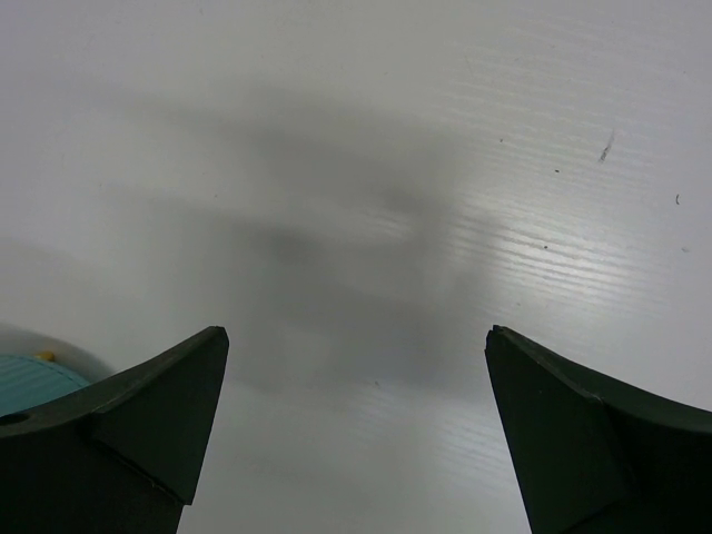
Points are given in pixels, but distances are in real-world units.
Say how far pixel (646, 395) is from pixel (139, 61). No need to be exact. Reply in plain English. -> The distance separating pixel (646, 395) and pixel (139, 61) is roughly 25 cm.
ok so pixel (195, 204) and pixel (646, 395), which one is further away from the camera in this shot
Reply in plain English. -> Comparing pixel (646, 395) and pixel (195, 204), the more distant object is pixel (195, 204).
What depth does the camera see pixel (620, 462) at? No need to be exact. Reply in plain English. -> The distance between the camera and pixel (620, 462) comes out to 7 cm.
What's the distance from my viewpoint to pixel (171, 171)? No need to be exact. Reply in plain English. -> Seen from the camera, pixel (171, 171) lies at a depth of 22 cm.
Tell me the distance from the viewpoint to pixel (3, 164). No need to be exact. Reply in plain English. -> The distance from the camera to pixel (3, 164) is 23 cm.
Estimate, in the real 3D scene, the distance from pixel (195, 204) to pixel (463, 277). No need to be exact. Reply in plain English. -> The actual distance between pixel (195, 204) and pixel (463, 277) is close to 14 cm.
